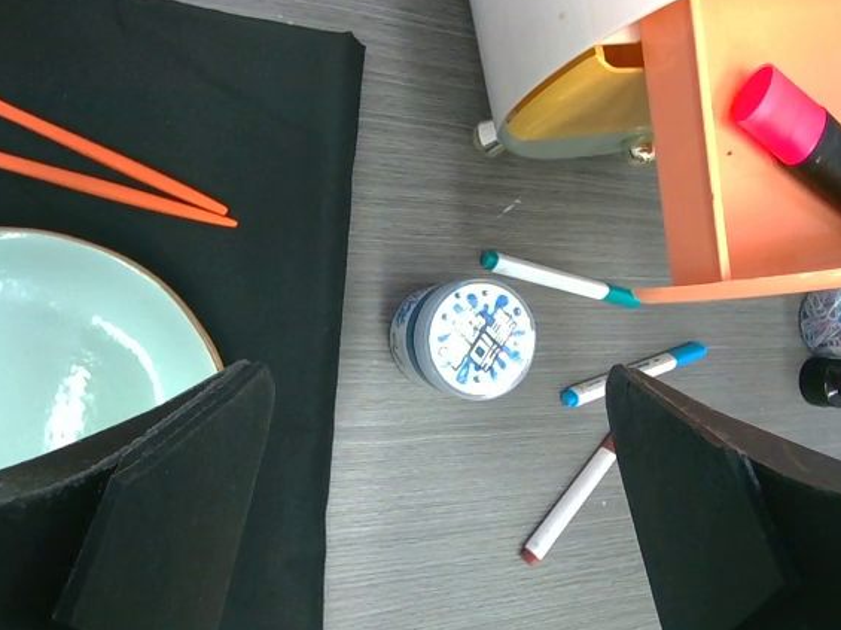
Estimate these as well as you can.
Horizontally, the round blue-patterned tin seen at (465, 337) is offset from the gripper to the right.
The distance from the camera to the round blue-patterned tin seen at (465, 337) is 30.2 centimeters.
